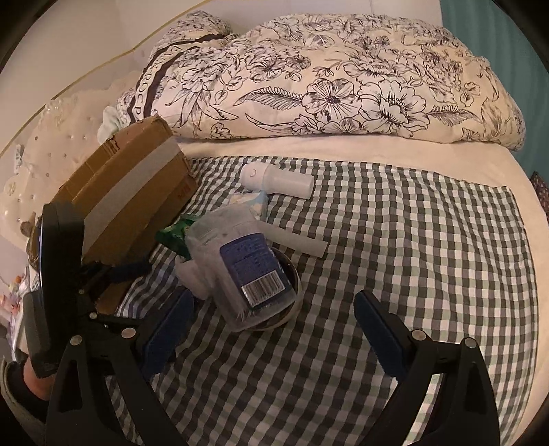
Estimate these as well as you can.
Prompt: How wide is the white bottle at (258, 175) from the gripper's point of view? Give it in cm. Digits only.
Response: 3.3

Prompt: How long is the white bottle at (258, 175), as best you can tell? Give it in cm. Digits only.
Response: 10.0

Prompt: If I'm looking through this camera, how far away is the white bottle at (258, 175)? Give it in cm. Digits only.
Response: 27.1

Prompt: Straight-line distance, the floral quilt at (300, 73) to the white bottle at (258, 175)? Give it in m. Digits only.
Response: 0.235

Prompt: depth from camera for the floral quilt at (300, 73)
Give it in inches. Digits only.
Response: 12.3

